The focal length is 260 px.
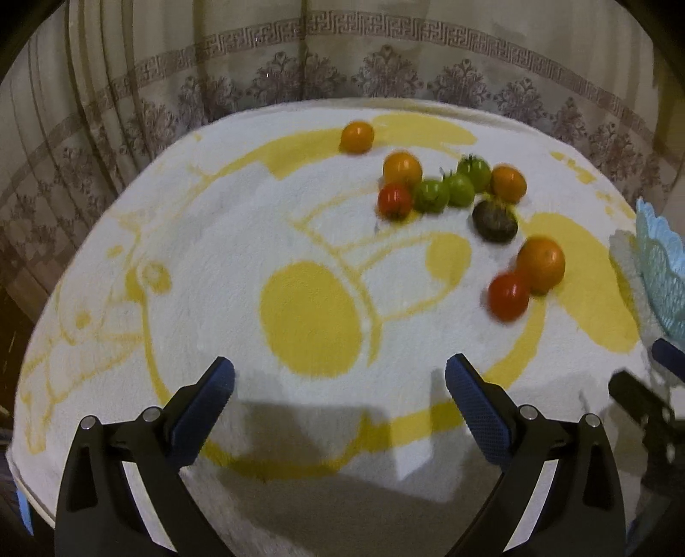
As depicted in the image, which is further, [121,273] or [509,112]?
[509,112]

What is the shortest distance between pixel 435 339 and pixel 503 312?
0.146ft

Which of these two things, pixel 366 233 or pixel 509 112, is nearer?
pixel 366 233

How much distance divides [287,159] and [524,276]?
0.765ft

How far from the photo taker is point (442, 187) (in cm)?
18.4

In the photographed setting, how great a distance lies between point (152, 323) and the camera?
0.136 m

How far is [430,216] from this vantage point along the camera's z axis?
19.4cm

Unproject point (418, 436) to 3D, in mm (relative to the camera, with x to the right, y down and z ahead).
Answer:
(37, 71, 103)

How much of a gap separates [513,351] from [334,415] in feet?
0.345

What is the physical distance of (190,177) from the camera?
0.240 metres

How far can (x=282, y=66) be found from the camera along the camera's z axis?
0.361 metres

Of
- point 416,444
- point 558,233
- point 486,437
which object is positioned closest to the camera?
point 486,437

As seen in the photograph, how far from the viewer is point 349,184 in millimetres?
221

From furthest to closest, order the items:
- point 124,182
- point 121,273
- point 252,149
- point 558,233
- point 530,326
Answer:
point 124,182
point 252,149
point 558,233
point 121,273
point 530,326

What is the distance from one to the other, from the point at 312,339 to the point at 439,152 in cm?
25.2

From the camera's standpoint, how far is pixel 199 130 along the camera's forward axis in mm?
345

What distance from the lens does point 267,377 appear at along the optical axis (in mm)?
120

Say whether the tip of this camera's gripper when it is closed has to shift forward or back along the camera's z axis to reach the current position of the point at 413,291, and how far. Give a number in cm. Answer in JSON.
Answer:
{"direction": "forward", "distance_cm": 2.1}

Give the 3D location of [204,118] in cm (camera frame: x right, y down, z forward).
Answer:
(-28.8, -35.0, 42.7)

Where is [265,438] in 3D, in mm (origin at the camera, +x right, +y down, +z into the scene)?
(-34, 72, 103)

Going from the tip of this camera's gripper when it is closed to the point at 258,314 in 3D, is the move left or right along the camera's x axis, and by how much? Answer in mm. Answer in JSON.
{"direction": "left", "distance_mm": 45}

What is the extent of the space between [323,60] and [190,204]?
0.363 metres

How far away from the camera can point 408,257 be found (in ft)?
0.552

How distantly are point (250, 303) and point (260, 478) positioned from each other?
9.6cm

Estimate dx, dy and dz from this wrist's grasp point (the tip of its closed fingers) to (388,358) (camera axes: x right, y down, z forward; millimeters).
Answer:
(25, 3, -3)

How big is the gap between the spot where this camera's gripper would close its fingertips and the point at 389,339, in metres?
0.027
